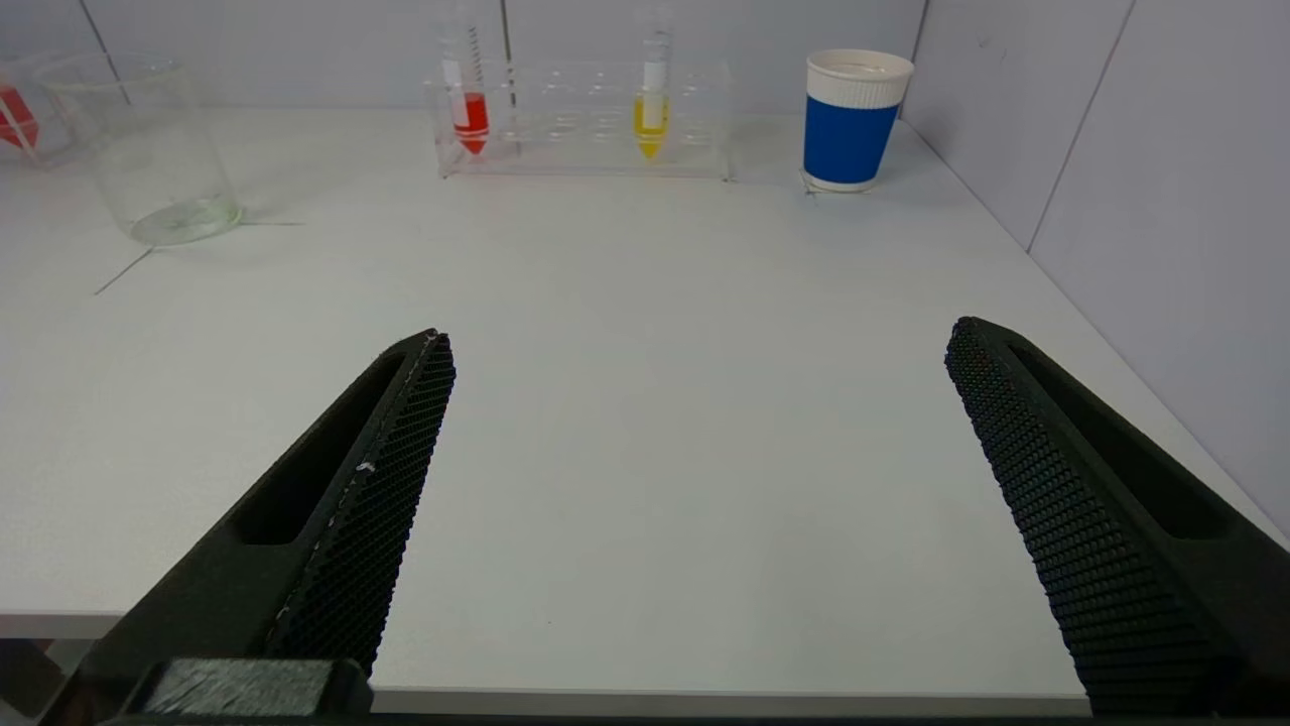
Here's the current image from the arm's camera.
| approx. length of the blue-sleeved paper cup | 11 cm |
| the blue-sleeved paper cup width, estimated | 6 cm |
